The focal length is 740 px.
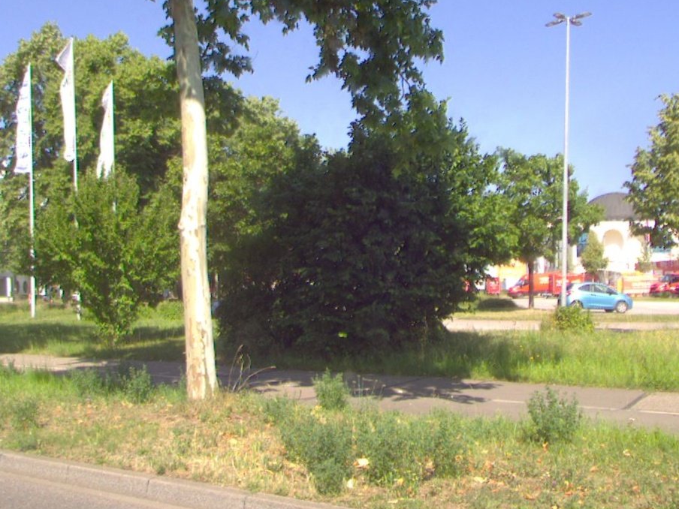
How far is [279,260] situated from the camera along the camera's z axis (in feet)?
53.5

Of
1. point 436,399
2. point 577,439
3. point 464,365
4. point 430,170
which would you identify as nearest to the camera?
point 577,439

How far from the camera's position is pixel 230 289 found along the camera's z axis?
16843 mm

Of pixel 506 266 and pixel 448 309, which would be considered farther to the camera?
pixel 506 266

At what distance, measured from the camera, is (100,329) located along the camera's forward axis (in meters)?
25.8

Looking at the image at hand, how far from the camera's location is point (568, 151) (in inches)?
1287

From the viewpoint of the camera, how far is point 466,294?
48.6 ft

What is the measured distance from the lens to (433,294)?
1431 cm

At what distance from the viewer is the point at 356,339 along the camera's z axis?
49.9 feet

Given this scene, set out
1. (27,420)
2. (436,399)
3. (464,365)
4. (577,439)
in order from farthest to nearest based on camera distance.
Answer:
(464,365) > (436,399) > (27,420) > (577,439)

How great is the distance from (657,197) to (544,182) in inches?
719

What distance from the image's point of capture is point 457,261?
48.8 feet

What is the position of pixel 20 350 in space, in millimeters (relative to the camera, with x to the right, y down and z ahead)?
(-8619, 2513, 19635)

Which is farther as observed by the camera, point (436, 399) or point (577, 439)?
point (436, 399)

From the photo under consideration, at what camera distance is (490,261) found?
15.1 m

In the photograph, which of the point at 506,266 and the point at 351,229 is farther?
the point at 506,266

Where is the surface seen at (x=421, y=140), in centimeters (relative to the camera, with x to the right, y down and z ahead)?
(116, -154, 1062)

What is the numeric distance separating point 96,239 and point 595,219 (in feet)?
76.8

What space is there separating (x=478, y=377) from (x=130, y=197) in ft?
39.5

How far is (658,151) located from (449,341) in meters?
8.35

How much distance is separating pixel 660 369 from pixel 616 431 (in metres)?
4.49

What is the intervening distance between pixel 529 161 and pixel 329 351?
79.5 ft

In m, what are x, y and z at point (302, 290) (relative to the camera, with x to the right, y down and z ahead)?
(-0.77, 0.73, 15.27)
